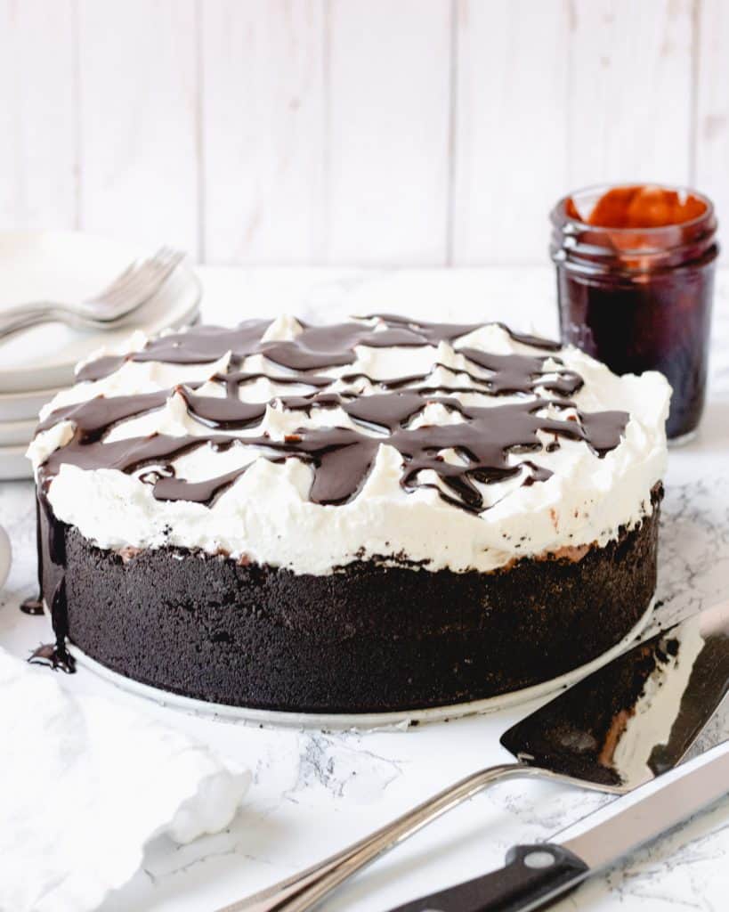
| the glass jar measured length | 12.0 cm. |
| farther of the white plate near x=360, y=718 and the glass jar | The glass jar. |
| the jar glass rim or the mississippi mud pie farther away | The jar glass rim. |
